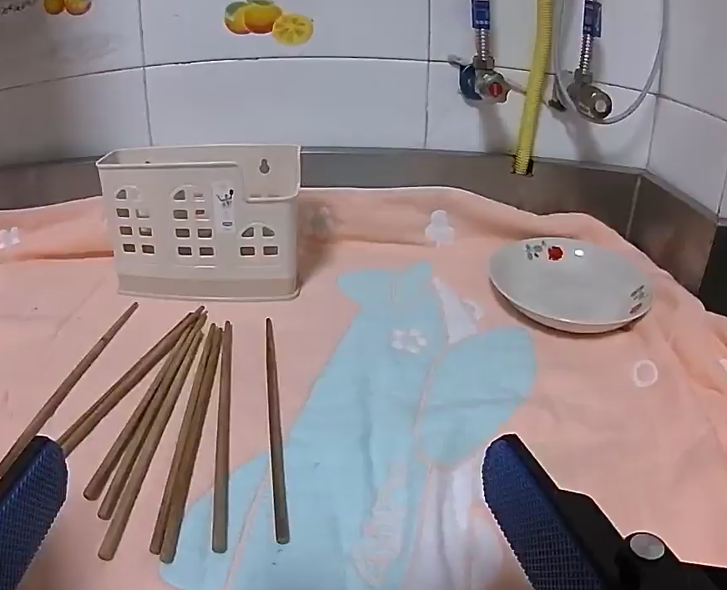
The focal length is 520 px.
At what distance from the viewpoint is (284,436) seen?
35.0 cm

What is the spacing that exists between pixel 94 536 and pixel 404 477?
7.87 inches

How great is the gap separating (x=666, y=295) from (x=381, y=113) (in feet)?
1.24

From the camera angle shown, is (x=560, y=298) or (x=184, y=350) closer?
(x=184, y=350)

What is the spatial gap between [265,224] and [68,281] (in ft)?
0.82

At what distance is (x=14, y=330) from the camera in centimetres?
42.3

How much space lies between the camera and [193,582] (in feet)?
0.79

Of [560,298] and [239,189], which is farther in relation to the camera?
[560,298]

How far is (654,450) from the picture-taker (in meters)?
0.34

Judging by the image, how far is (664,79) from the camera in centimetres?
54.7

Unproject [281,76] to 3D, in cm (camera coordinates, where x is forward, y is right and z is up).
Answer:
(54.6, -8.6, 25.0)

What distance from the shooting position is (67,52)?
0.49m

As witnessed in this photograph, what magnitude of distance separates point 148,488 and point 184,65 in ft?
1.52

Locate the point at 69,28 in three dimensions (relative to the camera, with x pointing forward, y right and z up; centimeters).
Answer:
(48.0, -33.6, 32.4)

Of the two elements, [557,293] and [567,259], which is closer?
[557,293]

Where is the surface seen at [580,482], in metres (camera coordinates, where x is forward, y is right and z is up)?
(0.316, 0.154, -0.126)

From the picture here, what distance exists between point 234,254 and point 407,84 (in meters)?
0.28

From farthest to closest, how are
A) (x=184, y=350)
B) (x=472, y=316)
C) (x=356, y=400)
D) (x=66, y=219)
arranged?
(x=66, y=219) → (x=472, y=316) → (x=184, y=350) → (x=356, y=400)

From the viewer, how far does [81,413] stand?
34.4 centimetres

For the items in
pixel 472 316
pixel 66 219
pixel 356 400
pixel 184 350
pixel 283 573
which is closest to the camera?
pixel 283 573

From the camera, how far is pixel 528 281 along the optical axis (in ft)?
1.80

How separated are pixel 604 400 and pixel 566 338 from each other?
0.304 feet

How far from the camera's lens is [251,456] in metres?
0.33
